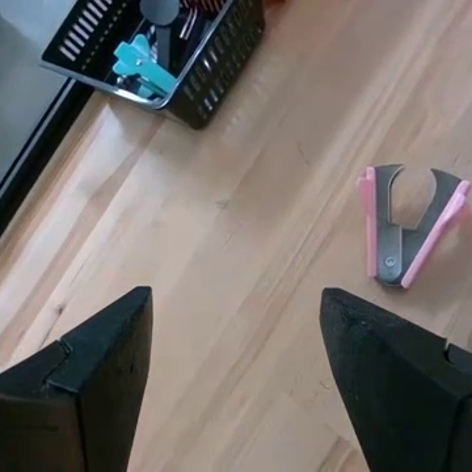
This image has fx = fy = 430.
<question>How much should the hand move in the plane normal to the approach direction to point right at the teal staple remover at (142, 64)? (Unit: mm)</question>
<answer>50 mm to the left; 70 mm up</answer>
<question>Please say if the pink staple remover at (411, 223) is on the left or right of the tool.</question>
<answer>Right</answer>
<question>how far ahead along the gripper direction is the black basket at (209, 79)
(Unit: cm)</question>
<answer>Roughly 19.2 cm</answer>
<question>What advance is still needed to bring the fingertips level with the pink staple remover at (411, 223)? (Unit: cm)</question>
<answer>Roughly 10.5 cm</answer>
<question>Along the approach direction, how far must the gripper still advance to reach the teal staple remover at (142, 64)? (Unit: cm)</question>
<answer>Roughly 22.4 cm</answer>
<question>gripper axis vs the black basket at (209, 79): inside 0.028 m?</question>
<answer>Nope</answer>
